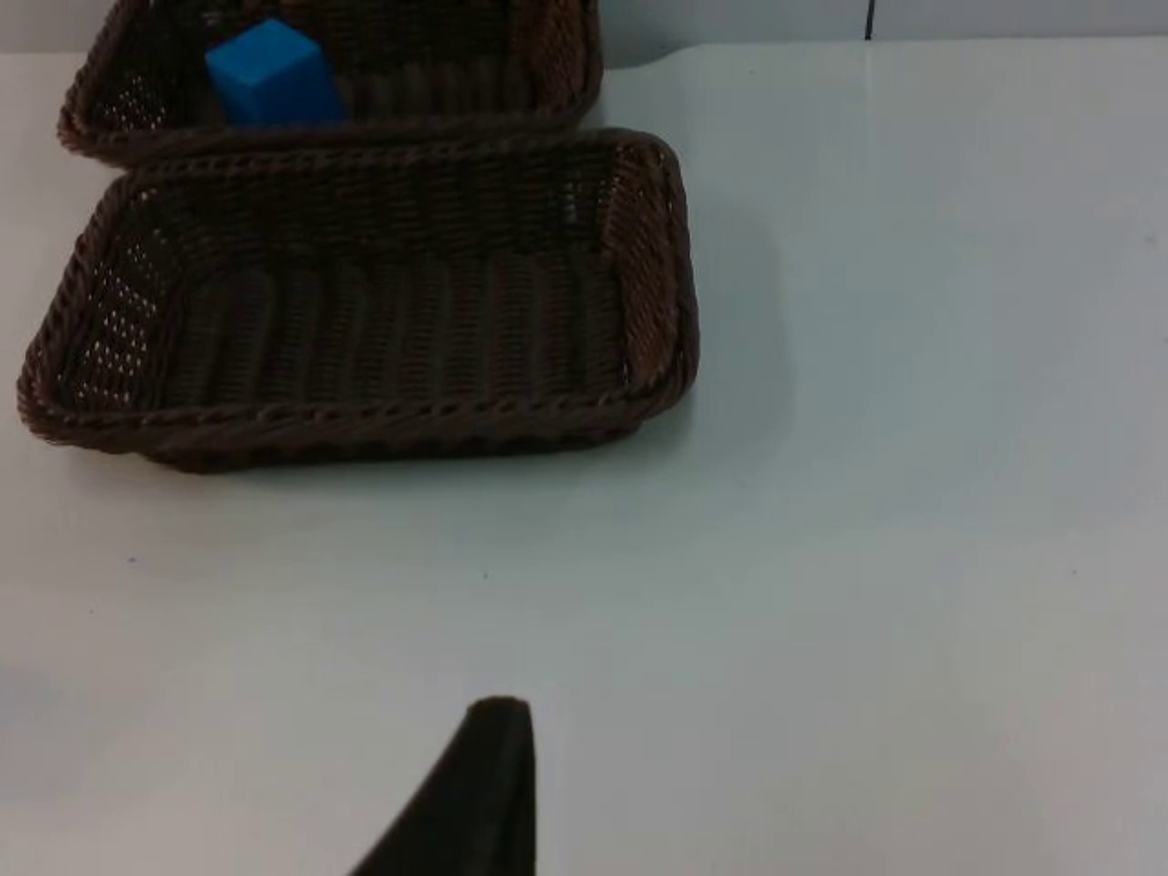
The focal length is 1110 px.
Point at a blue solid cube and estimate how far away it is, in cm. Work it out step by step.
Position in the image: (269, 73)
Edge pixels: (222, 99), (327, 62)
Size in pixels = sqrt((327 - 222)^2 + (99 - 62)^2) = 111 px
True size: about 6.3 cm
Depth = focal length * true size / size in pixels = 1110 * 6.3 / 111 = 63.0 cm
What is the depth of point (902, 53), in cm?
70.1
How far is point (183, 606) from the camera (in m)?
0.474
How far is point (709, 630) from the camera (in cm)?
44.3
